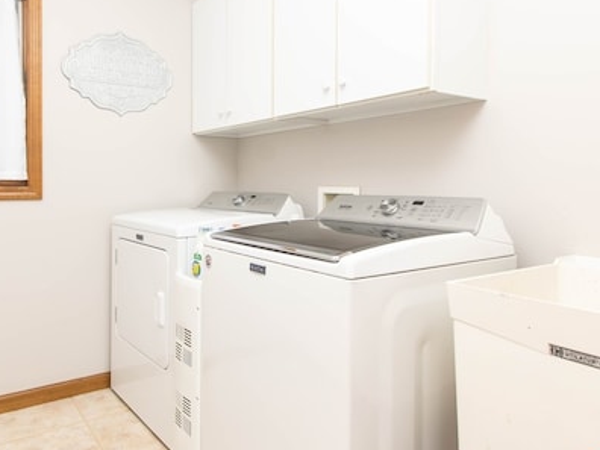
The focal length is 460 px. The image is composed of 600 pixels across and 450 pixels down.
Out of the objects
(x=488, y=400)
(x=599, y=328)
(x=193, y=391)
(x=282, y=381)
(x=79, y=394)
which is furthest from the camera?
(x=79, y=394)

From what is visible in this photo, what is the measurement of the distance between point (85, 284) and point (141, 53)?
129 cm

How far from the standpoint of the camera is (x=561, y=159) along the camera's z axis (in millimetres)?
1548

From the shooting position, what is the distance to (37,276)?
2202 mm

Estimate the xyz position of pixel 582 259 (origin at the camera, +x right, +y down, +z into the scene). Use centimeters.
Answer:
(82, 10, 147)

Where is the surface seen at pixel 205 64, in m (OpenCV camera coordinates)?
(-0.53, -0.90, 2.49)

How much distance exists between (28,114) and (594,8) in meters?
2.32

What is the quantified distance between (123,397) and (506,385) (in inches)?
74.7

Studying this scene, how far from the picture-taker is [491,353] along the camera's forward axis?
1084 mm

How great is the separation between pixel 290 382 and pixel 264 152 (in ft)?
5.40

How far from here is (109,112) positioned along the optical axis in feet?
7.76

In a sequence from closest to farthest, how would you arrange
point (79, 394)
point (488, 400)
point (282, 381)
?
point (488, 400)
point (282, 381)
point (79, 394)

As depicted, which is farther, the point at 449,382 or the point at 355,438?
the point at 449,382

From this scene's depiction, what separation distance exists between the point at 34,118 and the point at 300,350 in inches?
70.6

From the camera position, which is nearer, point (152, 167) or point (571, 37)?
point (571, 37)

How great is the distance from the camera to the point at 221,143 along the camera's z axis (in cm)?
284

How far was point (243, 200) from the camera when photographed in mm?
2482

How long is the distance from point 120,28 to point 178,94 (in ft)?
1.53

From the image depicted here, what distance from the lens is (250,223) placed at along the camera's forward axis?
2.06 metres

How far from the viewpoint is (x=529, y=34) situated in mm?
1588

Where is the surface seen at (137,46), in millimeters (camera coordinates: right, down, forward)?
(-902, -987, 2414)

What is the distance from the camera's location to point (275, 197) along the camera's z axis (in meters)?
2.32
